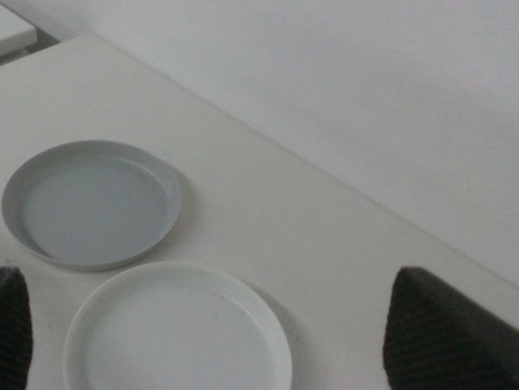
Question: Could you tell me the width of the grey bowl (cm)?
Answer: Roughly 18.8 centimeters.

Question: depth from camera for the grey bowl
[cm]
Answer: Depth: 62.4 centimeters.

